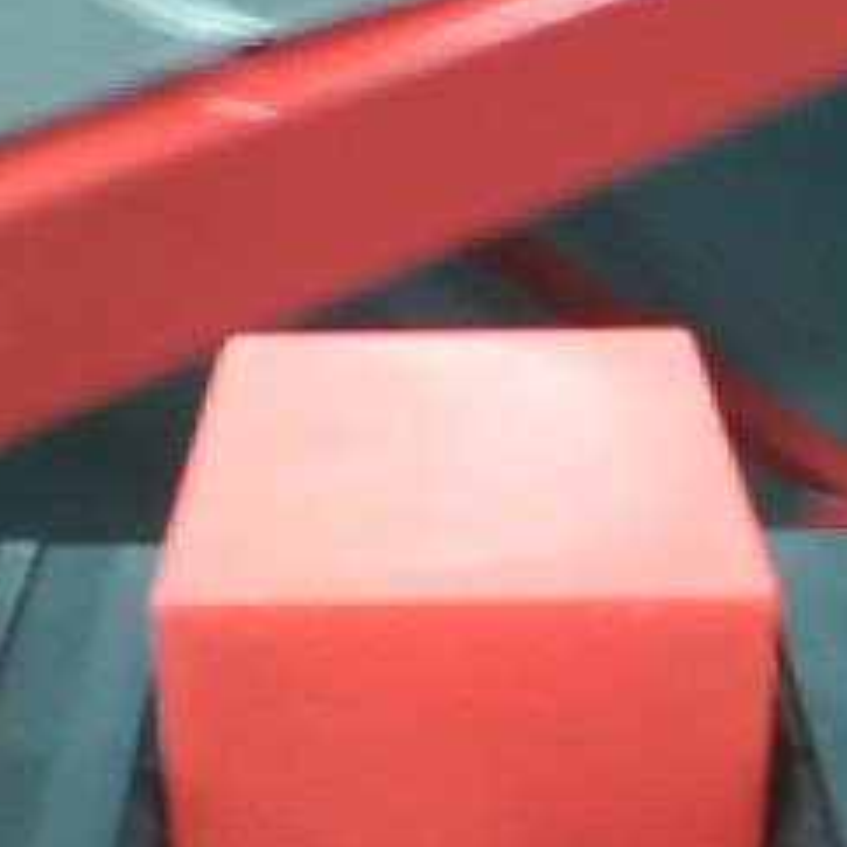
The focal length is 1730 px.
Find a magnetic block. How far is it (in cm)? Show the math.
Pixel: (467, 691)
Endpoints: (159, 700), (778, 700)
Size in the image = 778 - 159 = 619 px
Actual size ≈ 3.4 cm
Distance = focal length * actual size / size in the image = 1730 * 3.4 / 619 = 9.5 cm
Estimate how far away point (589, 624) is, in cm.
9.3
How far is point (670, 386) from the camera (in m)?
0.116
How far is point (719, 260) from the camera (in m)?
1.769
